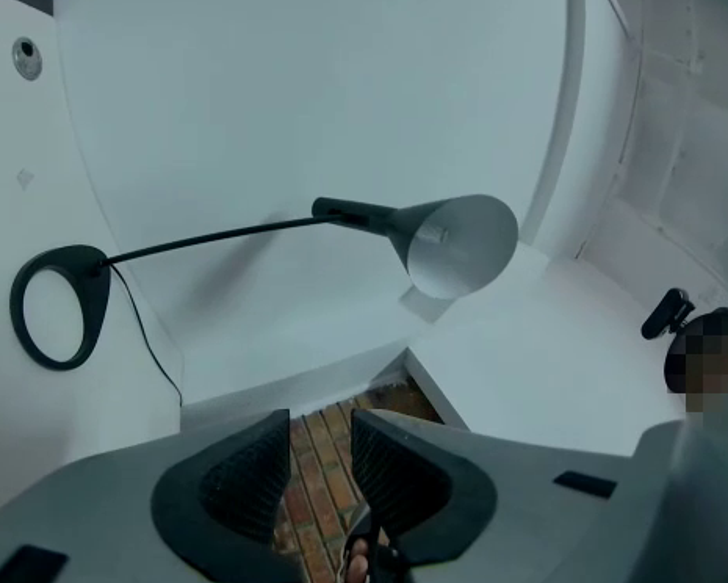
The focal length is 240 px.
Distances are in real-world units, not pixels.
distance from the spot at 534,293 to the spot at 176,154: 1279 mm
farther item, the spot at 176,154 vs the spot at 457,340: the spot at 457,340
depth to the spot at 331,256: 544 mm
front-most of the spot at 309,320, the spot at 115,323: the spot at 115,323
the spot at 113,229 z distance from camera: 268 mm
